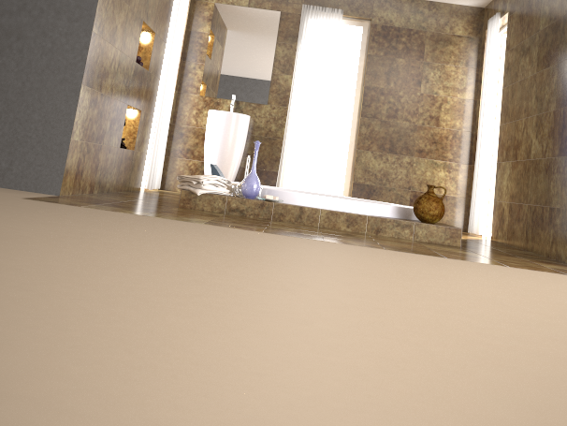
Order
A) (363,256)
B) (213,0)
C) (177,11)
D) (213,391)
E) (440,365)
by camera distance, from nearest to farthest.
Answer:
(213,391) → (440,365) → (363,256) → (177,11) → (213,0)

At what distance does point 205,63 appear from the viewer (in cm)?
908

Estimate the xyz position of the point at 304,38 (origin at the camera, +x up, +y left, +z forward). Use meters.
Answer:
(1.92, -0.23, 9.02)

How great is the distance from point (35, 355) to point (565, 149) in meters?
5.13

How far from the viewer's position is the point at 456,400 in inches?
54.7

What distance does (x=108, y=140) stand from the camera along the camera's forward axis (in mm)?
6313

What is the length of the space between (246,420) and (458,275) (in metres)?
2.62

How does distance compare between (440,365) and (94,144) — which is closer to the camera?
(440,365)

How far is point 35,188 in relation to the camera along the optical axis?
5.33 meters

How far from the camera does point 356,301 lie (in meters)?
2.38

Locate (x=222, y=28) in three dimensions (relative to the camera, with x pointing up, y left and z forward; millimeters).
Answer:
(2043, 707, 9058)

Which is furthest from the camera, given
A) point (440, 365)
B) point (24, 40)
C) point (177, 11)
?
point (177, 11)

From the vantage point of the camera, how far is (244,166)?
9124 millimetres

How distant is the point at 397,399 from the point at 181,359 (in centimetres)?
34

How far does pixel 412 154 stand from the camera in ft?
29.8

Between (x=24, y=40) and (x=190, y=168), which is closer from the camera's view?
(x=24, y=40)

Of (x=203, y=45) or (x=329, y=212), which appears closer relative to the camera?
(x=329, y=212)

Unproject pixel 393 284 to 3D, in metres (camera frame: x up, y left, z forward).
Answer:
(-0.23, -0.38, 2.93)

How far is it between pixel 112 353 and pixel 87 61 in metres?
4.24

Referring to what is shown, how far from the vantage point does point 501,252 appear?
5.94 metres

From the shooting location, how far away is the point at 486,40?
8809 millimetres

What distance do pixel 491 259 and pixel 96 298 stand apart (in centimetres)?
353

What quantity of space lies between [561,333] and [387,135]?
271 inches
